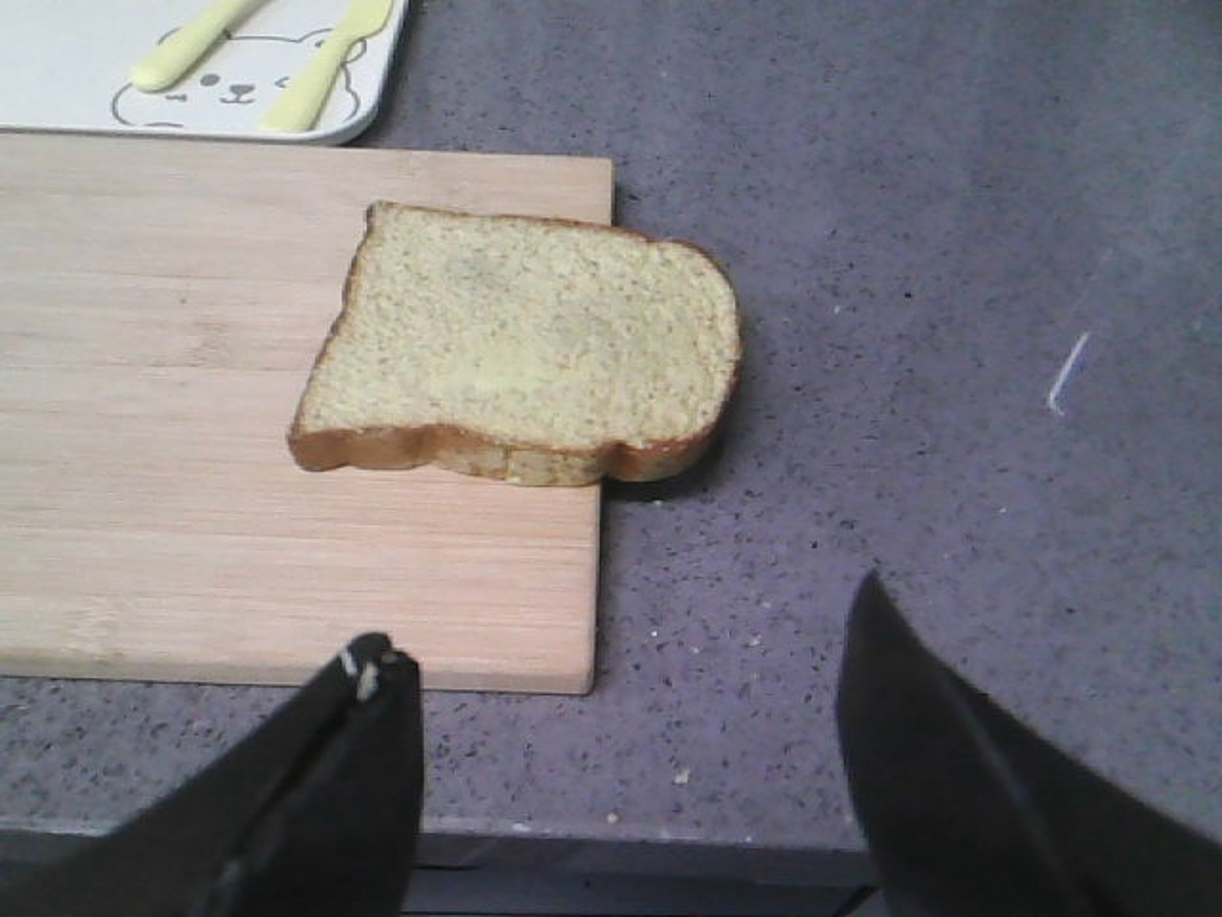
Can the hand, opened 200 mm, get around the top bread slice?
A) No B) Yes
B
Q: distance between the top bread slice seen at (516, 348) and the cutting board seen at (172, 268)?
A) 147 mm B) 72 mm
A
